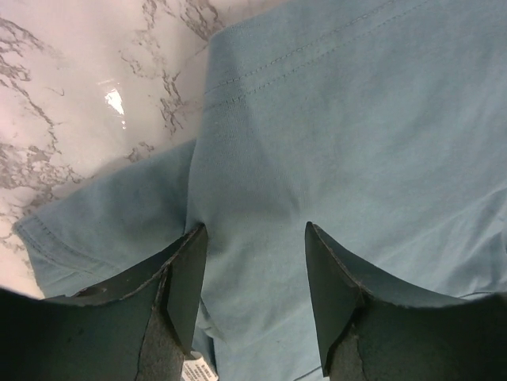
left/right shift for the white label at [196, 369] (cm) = 3.6 to the left
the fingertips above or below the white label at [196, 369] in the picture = above
